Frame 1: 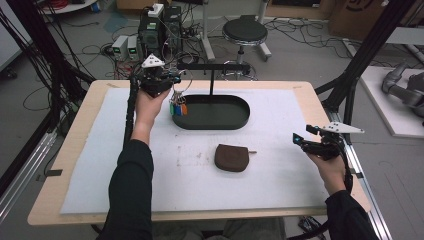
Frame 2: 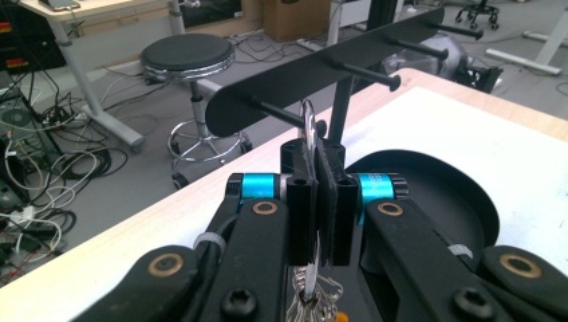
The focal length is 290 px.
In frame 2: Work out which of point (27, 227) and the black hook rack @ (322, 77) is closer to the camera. The black hook rack @ (322, 77) is the nearer one.
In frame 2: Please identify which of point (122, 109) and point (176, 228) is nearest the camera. The closer one is point (176, 228).
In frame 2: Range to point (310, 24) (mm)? It's roughly 2411 mm from the lens.
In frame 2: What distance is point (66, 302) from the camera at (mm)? Around 249 mm.
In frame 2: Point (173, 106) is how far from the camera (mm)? It's roughly 1671 mm from the lens.
